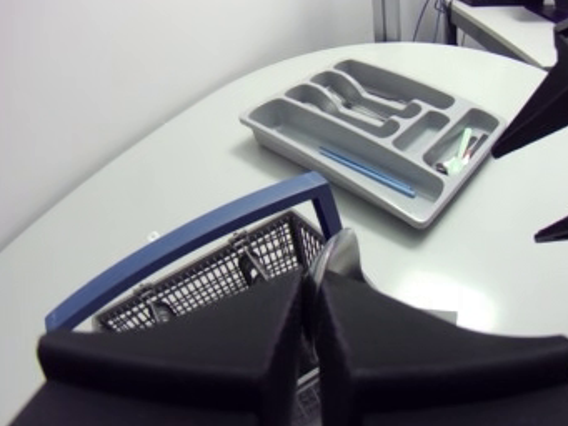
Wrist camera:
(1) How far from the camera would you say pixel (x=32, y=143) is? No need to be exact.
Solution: 578 mm.
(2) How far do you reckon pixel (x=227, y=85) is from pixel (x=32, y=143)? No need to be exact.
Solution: 462 mm.
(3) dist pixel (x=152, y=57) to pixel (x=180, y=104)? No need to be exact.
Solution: 134 mm.
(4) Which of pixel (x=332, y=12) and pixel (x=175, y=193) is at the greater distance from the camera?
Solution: Pixel (x=332, y=12).
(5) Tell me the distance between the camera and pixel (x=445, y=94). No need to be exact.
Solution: 585 mm.
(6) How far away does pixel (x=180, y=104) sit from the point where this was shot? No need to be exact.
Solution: 802 mm.
